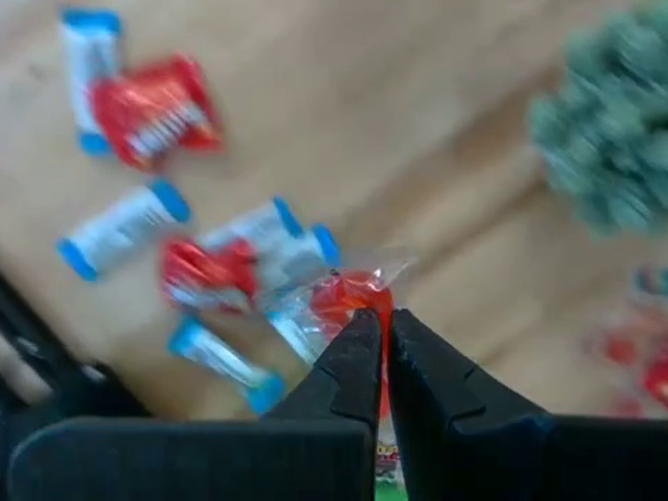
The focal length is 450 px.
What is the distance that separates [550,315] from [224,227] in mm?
289

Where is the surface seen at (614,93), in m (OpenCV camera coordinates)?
(0.163, -0.091, 0.257)

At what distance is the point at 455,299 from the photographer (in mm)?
382

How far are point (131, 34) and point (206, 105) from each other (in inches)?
2.82

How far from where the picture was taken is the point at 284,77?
342mm

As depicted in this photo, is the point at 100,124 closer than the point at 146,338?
Yes

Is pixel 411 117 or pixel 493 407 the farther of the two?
pixel 411 117

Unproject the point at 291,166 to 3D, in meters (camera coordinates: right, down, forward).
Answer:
(-0.033, -0.065, 0.352)

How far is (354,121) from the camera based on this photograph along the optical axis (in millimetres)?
351

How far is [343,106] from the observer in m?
0.349

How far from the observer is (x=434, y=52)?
34.9 cm

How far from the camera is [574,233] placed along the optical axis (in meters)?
0.383

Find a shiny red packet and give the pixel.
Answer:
(350,297)

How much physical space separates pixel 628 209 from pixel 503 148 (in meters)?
0.119

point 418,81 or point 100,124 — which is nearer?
point 100,124

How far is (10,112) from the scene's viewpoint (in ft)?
1.074

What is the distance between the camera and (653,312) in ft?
1.318

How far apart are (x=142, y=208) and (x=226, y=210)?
60 millimetres
